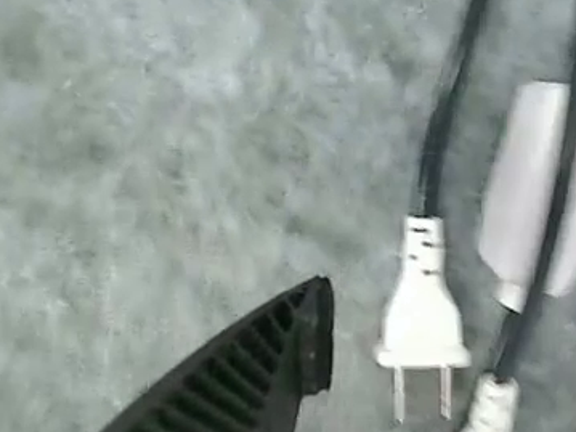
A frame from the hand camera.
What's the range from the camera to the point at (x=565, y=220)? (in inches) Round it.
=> 6
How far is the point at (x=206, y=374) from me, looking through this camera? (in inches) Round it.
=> 4
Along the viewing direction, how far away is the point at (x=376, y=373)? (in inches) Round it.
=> 8
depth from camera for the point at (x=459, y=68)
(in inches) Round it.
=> 7
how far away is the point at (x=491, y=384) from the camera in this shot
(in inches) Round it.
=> 7
